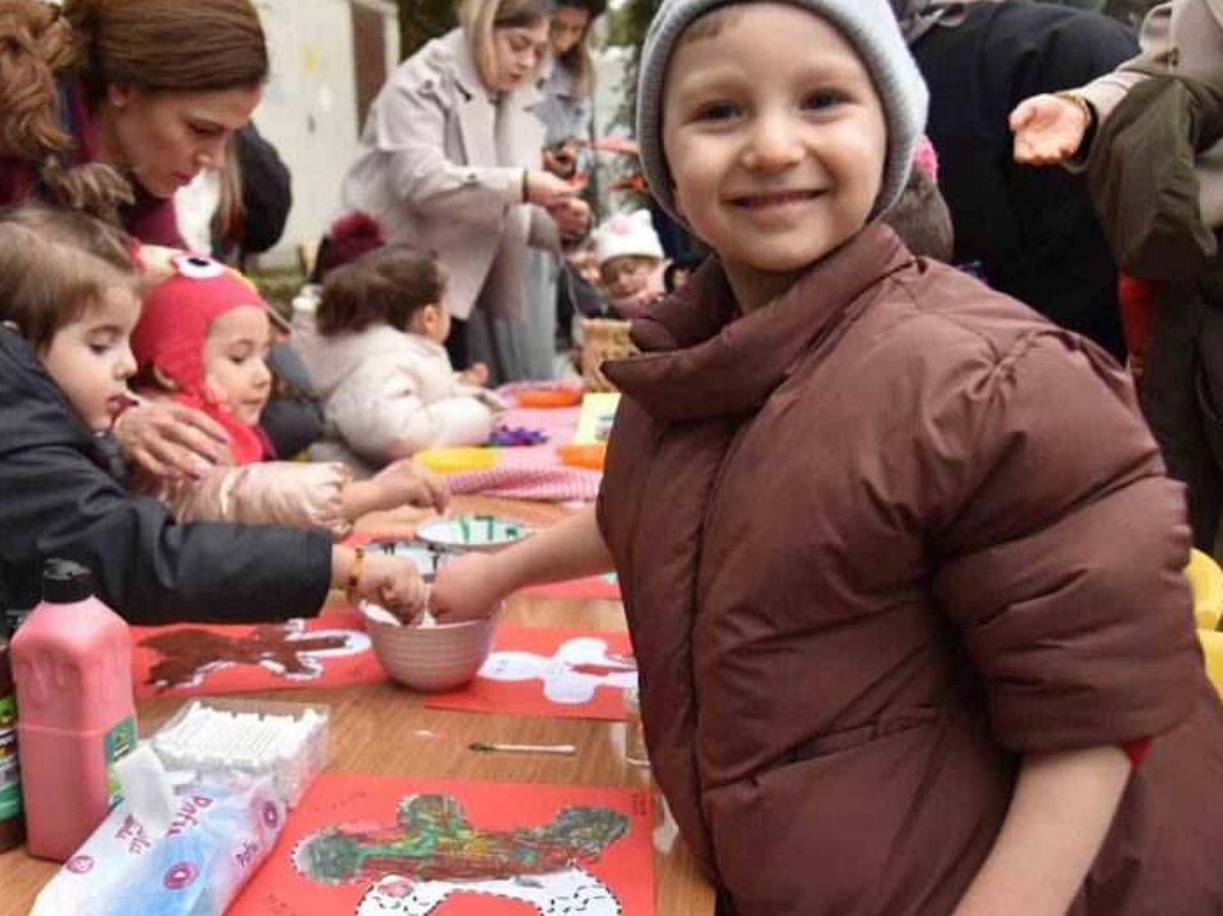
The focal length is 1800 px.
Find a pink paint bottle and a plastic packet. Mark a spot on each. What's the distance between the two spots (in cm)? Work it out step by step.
Pink paint bottle: at (71, 710), depth ≈ 121.1 cm
Plastic packet: at (164, 869), depth ≈ 115.1 cm
Gap across the image ≈ 11.5 cm
Depth gap = 121.1 − 115.1 = 6.0 cm
Straight-line distance = √(gap across the image² + depth gap²) = √(11.5² + 6.0²) = 13.0 cm
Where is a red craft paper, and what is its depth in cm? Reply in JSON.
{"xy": [252, 656], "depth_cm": 165.9}
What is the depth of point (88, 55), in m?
2.008
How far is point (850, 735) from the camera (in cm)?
115.0
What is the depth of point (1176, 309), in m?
2.003
